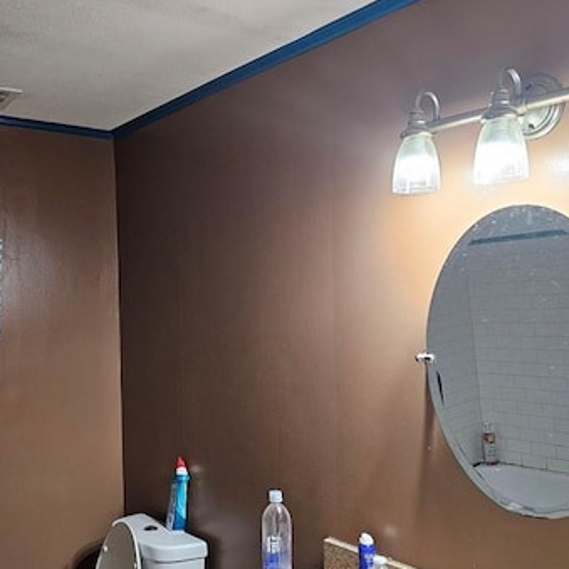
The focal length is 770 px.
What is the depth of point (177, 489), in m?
2.594
